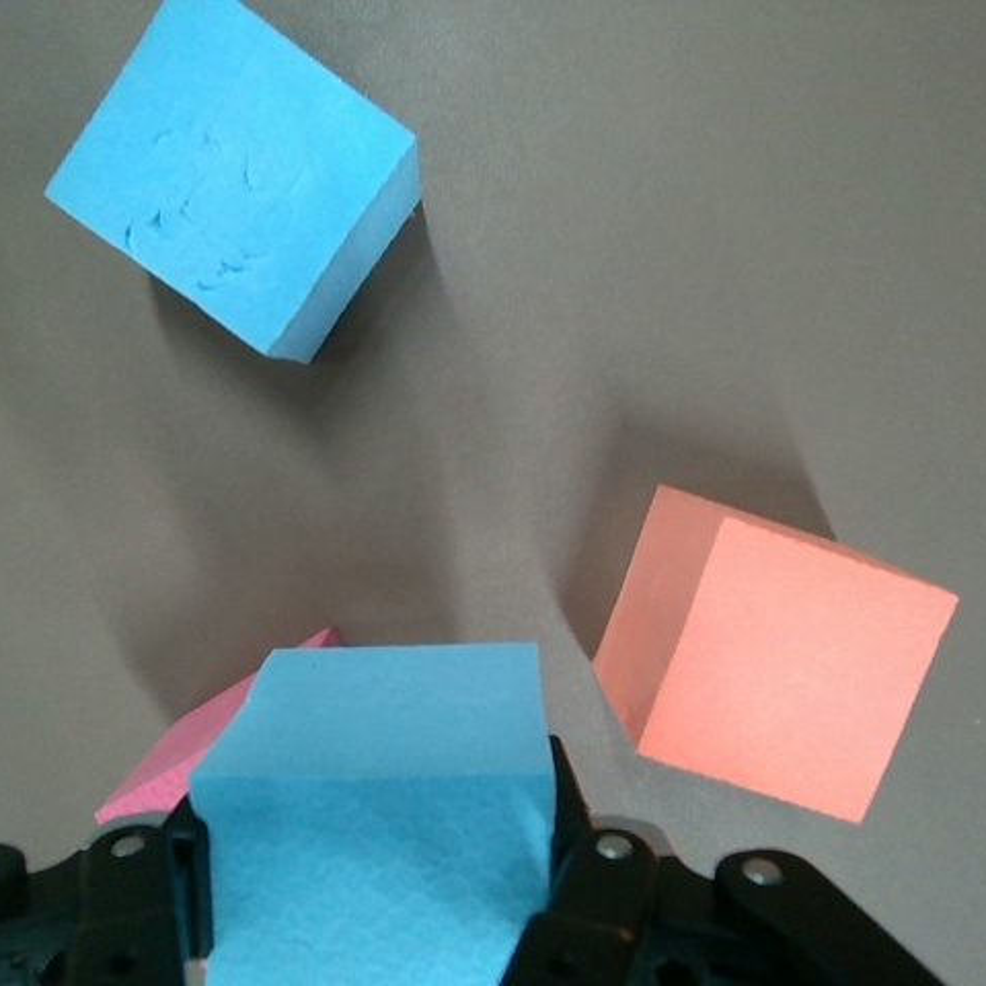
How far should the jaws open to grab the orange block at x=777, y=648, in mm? Approximately 80 millimetres.
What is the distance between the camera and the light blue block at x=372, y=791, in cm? Approximately 11.9 centimetres.
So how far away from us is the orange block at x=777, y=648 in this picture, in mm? Approximately 188 millimetres.
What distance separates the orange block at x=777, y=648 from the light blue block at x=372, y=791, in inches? Approximately 4.5 inches.
